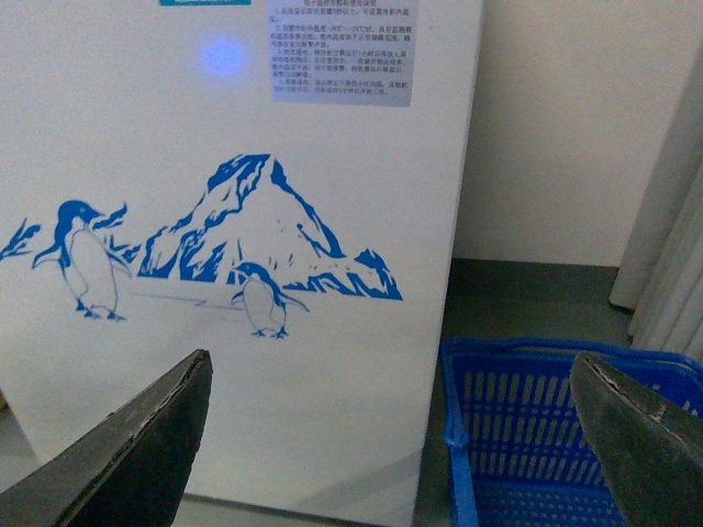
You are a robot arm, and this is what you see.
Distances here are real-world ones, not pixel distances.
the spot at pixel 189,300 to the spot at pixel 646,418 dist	39 centimeters
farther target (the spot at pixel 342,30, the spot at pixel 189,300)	The spot at pixel 189,300
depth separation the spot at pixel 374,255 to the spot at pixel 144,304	6 centimeters
